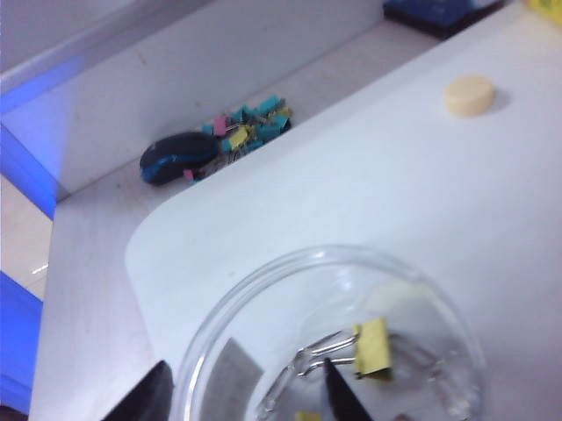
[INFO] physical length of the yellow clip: 2.5 cm
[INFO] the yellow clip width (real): 1.6 cm
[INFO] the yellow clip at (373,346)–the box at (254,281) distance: 6.4 cm
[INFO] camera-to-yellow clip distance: 18.1 cm
